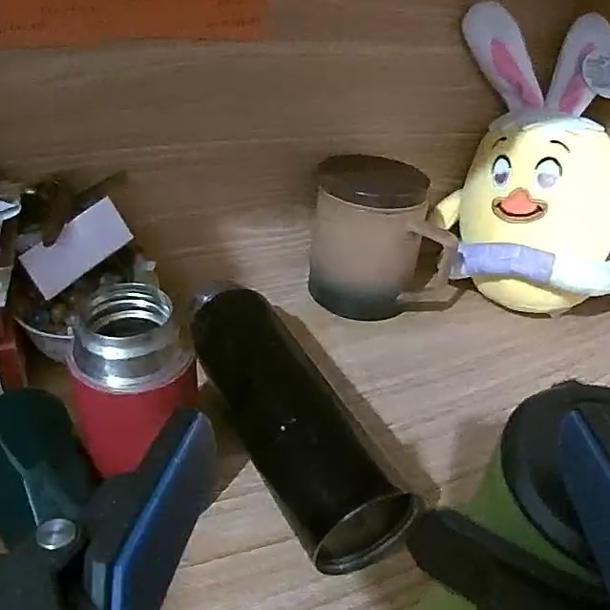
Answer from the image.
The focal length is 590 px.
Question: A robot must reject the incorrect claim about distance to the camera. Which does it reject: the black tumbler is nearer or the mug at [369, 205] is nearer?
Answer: the mug is nearer

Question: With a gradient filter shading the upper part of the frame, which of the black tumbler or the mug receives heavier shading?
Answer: the mug

